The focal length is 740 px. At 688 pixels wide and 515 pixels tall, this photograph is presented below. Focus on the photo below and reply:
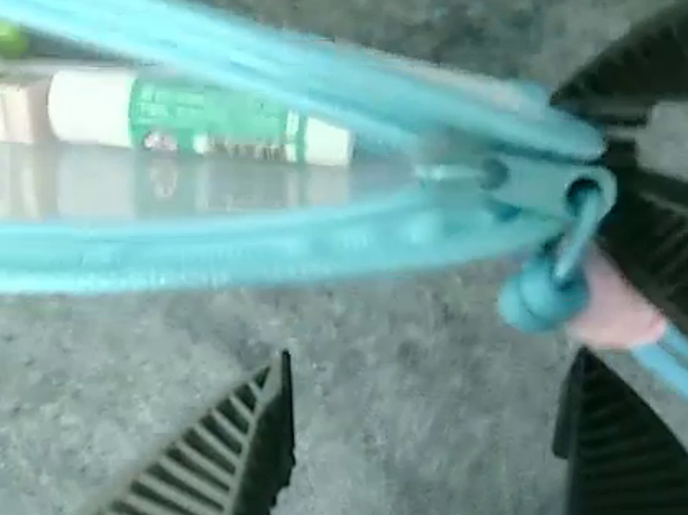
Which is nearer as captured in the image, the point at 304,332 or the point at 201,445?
the point at 201,445

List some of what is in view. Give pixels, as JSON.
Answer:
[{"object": "white tube", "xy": [199, 120]}]

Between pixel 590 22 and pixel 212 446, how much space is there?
0.165 meters

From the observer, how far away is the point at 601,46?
21.0cm

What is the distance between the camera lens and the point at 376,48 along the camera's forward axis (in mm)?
219

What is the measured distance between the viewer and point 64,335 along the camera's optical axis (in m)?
0.245

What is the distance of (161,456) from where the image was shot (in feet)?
0.338

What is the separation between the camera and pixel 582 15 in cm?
20.9

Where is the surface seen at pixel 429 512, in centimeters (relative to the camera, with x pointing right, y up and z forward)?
(2.8, -8.3, 23.7)

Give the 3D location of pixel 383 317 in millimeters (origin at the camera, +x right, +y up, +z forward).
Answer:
(12, -19, 230)

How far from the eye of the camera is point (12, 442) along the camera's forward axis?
0.831 feet

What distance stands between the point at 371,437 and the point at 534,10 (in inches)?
5.41

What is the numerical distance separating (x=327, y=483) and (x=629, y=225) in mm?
145

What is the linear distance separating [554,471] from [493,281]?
64 mm

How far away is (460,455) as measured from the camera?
0.763 ft

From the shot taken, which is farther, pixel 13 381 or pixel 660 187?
pixel 13 381

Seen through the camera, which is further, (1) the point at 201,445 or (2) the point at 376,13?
(2) the point at 376,13

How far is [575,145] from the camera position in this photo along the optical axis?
0.131 metres
